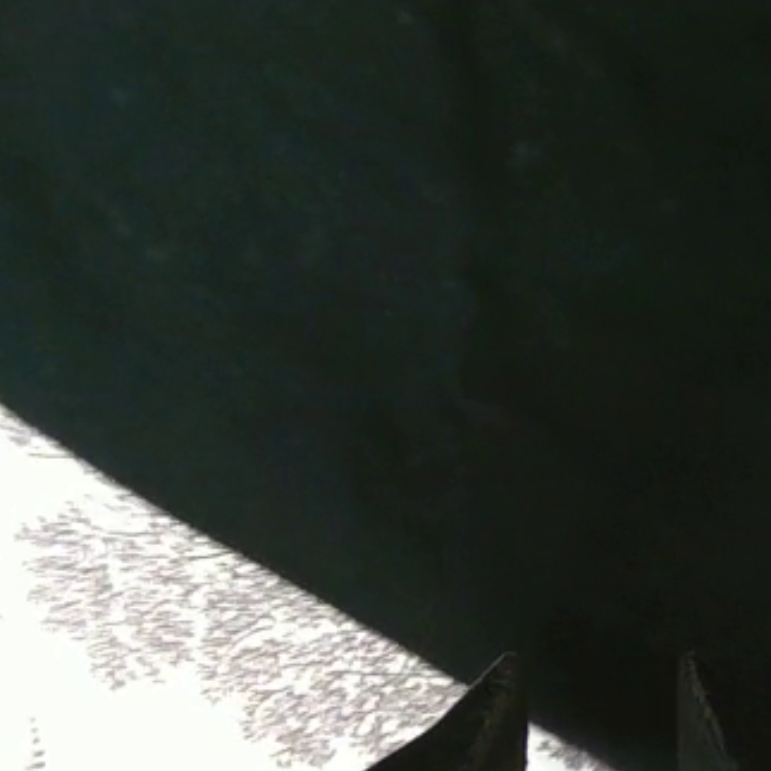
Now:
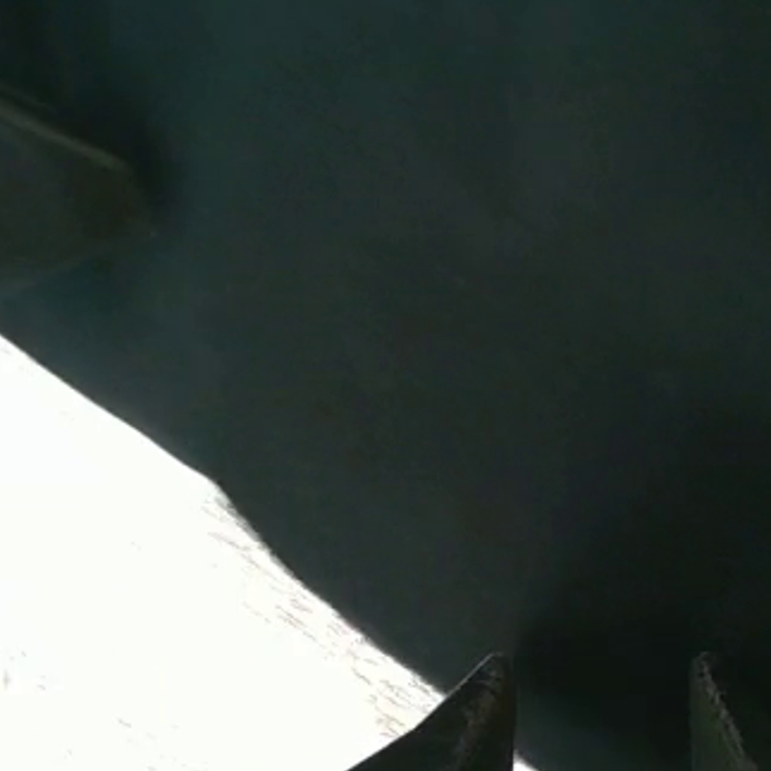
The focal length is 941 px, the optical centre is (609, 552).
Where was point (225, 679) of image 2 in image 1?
[89, 727]
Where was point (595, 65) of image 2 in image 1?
out of view
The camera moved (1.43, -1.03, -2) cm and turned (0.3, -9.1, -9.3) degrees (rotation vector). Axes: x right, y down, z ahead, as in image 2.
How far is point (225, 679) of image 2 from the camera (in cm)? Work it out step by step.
Match in image 1: (89, 727)
Lens distortion: small
With the camera's turn undone = (89, 727) rotated by (-0.3, 9.1, 9.3) degrees = (249, 651)
Shift in y = 651 − 679 = -28 px
Pixels from centre = 651 − 552 = 99 px
Depth = (focal length × move down − pixels from centre × move ahead) / shift = (941 × (-1.03) − 99 × (-2)) / (-28) = (-969.23 − (-198)) / (-28) = -771.23 / (-28) = 27.5 cm
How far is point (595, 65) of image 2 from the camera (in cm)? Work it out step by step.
Match in image 1: out of view, so can't triangulate
Estimated depth ≈ 14.0 cm
